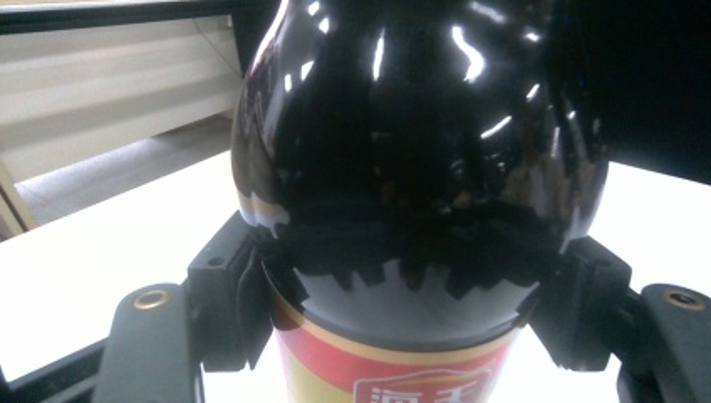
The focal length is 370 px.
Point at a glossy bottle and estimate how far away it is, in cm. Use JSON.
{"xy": [421, 173], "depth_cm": 5.2}
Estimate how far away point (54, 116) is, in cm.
111.3
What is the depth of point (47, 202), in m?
1.225
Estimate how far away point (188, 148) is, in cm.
163.8
